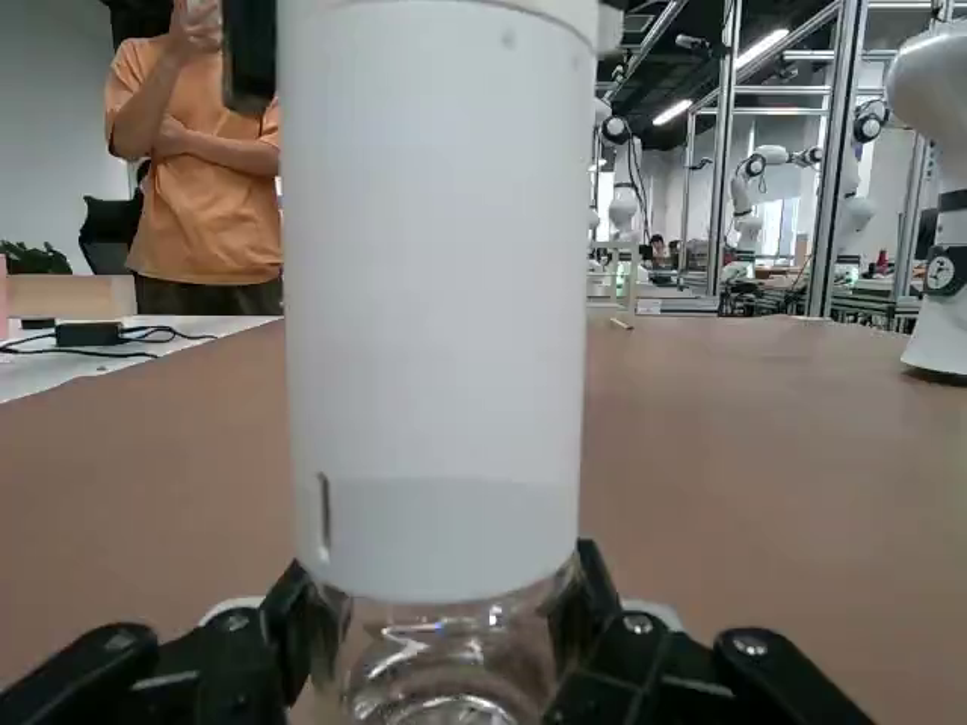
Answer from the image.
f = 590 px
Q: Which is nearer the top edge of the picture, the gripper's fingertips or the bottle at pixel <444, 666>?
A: the gripper's fingertips
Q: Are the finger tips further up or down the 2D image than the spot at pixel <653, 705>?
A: up
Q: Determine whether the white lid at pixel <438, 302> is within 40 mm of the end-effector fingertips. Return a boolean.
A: false
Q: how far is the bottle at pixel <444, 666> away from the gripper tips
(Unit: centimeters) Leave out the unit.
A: 4.4
